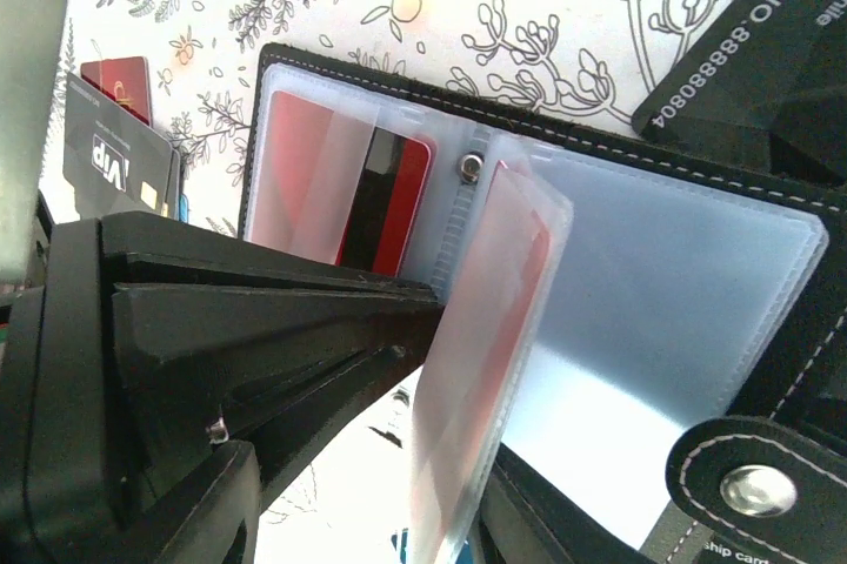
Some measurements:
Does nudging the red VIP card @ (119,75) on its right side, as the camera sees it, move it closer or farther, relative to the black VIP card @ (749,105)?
Farther.
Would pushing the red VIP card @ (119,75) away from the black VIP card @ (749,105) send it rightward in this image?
No.
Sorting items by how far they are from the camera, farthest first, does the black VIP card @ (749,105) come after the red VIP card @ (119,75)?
Yes.
